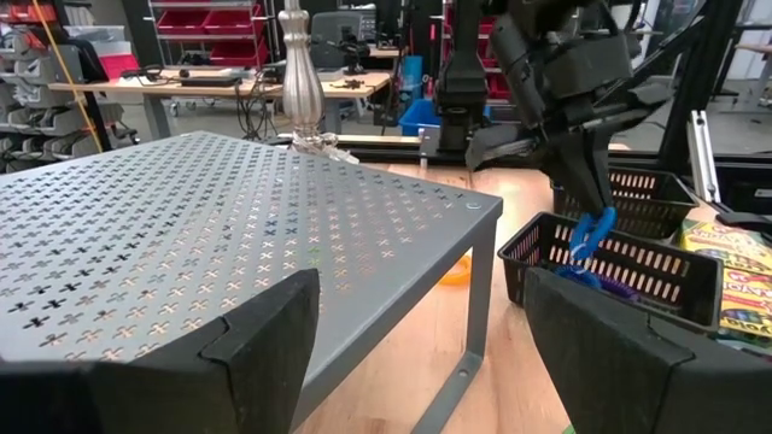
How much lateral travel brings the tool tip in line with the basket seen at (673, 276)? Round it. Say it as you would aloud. Twenty-four centimetres to the right
